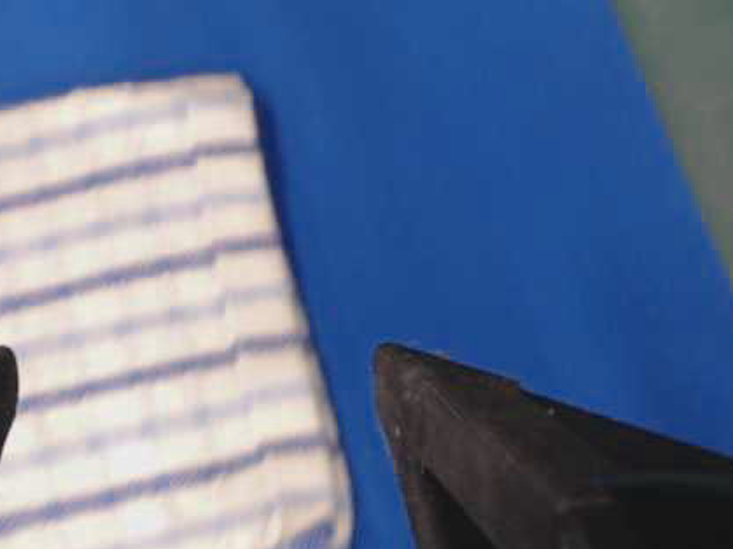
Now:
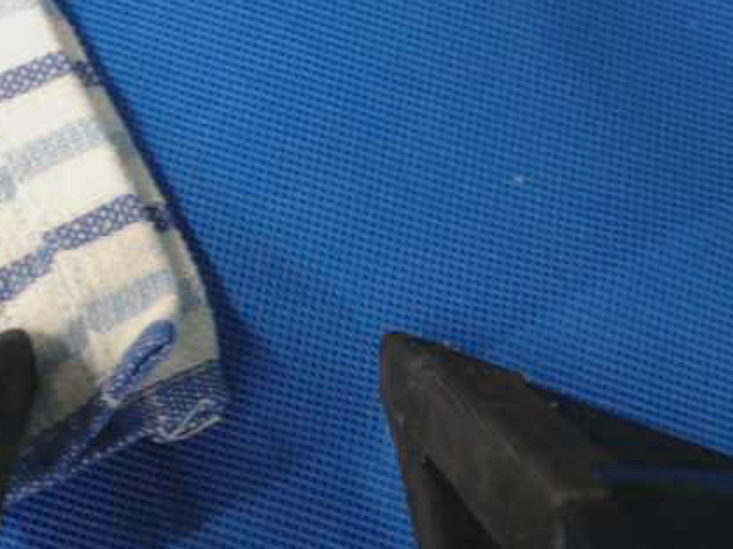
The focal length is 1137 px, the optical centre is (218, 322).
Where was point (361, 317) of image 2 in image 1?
hidden
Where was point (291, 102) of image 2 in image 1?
hidden
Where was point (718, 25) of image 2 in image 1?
[708, 407]
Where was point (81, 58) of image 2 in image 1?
[306, 336]
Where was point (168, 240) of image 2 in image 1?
[335, 463]
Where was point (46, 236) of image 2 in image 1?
[262, 444]
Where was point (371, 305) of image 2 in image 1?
hidden
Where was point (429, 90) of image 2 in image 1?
hidden
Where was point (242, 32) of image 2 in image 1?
[407, 341]
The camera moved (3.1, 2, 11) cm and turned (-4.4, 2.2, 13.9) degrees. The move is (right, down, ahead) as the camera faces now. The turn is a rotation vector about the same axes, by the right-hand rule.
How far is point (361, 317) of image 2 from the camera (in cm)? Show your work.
Match in image 1: hidden, so can't triangulate
Depth ~ 17.8 cm
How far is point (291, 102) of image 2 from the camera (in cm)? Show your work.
Match in image 1: hidden, so can't triangulate
Depth ~ 18.7 cm
